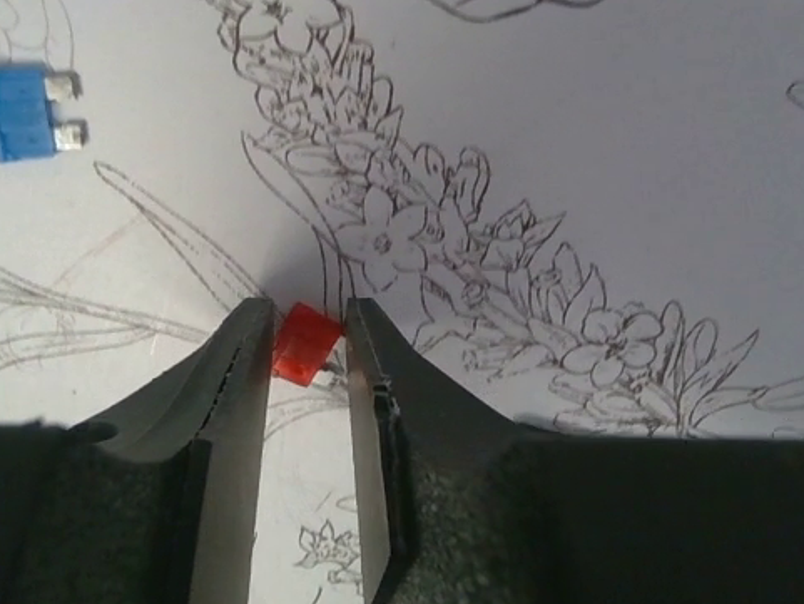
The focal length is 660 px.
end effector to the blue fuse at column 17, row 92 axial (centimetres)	2.6
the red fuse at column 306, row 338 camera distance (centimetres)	15.2
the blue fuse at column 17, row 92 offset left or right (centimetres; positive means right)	-5.6
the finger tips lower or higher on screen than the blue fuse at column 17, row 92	lower
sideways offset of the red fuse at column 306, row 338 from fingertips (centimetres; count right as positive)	+0.3
